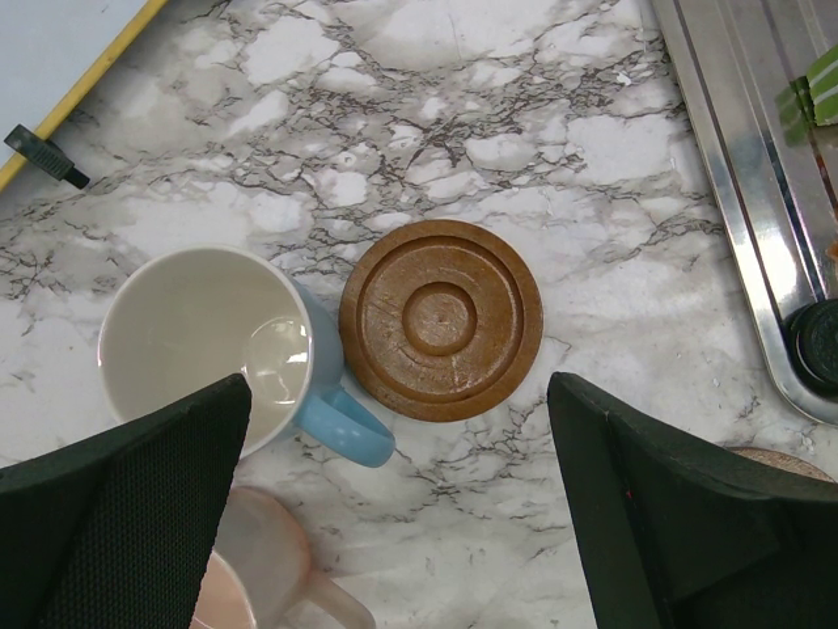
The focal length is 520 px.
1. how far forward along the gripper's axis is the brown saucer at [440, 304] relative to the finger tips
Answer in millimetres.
106 millimetres more.
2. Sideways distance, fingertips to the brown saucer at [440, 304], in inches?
0.7 inches to the right.
